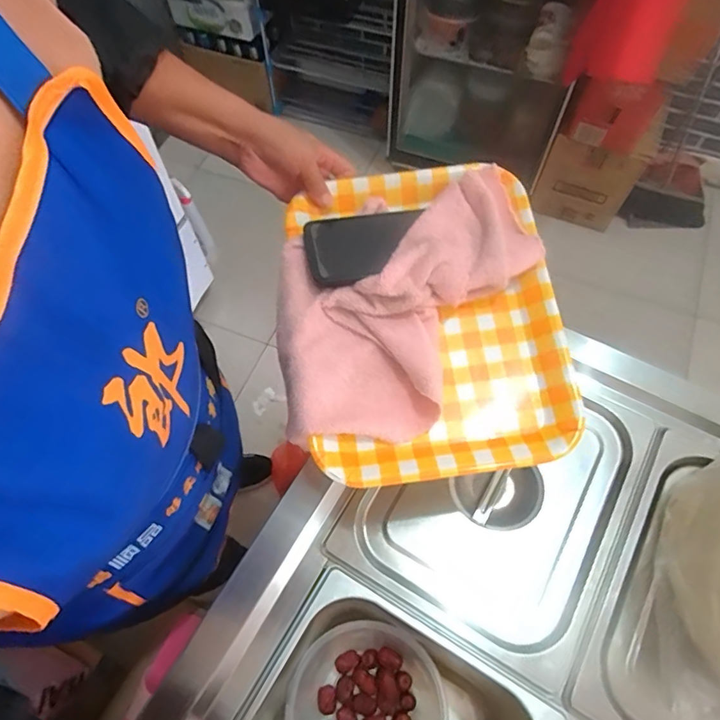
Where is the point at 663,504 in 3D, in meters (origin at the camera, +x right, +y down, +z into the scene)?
(0.334, 0.161, 0.530)

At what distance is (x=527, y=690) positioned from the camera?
0.432 metres

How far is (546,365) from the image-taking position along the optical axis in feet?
1.539

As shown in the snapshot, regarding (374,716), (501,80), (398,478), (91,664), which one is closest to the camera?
(398,478)

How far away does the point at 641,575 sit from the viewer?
0.507 meters

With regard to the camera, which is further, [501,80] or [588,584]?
[501,80]

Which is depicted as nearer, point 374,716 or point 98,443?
point 98,443

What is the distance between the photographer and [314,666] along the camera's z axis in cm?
55.2

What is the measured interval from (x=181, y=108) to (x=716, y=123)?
6.417 feet

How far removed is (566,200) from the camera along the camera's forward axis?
1.728 metres

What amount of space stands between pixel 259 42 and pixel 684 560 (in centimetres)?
200.0

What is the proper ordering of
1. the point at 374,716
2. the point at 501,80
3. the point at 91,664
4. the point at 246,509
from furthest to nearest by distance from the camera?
the point at 501,80 → the point at 246,509 → the point at 91,664 → the point at 374,716

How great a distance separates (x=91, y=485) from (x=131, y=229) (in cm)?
13.1

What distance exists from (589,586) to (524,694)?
127 millimetres

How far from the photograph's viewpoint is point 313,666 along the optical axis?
0.553 meters

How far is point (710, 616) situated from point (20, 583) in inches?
20.15

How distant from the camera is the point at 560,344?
469mm

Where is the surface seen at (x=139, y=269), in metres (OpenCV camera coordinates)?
(-0.116, -0.047, 0.259)

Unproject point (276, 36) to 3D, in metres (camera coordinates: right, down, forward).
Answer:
(-0.308, -1.179, 1.886)

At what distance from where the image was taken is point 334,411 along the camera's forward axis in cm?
43.3

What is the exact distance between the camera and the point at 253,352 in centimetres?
150.9

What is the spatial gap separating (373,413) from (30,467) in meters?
0.283

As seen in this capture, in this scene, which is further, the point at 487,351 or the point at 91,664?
the point at 91,664
